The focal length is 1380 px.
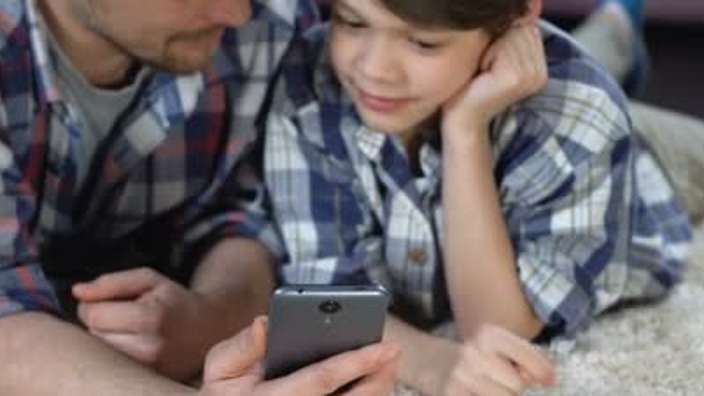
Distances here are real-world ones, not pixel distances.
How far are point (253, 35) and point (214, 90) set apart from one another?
63 mm

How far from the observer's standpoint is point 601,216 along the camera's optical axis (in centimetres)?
122

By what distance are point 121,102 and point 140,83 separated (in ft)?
0.08

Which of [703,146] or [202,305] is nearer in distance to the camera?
[202,305]

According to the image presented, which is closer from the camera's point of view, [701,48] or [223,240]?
[223,240]

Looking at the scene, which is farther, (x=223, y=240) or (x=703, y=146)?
(x=703, y=146)

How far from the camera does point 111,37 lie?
3.95ft

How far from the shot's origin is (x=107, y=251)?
137 cm

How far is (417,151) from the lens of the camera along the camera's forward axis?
1.27 metres

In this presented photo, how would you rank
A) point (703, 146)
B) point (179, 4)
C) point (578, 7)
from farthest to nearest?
point (578, 7) → point (703, 146) → point (179, 4)

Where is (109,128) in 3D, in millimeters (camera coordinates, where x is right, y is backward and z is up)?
(-224, -1270, 64)

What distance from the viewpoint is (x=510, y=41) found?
1170 millimetres

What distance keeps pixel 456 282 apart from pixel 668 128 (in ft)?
1.47

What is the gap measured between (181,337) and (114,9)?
0.29 meters

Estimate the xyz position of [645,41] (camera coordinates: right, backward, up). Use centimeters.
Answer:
(55, -260, 29)

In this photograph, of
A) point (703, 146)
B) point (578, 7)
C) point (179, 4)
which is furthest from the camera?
point (578, 7)

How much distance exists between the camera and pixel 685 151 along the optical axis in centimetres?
154

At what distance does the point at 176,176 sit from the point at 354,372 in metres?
0.45

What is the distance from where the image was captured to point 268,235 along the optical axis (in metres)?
1.32

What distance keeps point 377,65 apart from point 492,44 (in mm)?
109

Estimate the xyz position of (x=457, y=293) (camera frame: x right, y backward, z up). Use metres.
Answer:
(0.09, -1.20, -0.08)

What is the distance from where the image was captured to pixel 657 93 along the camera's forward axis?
2.32 m

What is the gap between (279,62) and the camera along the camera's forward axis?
1.32m
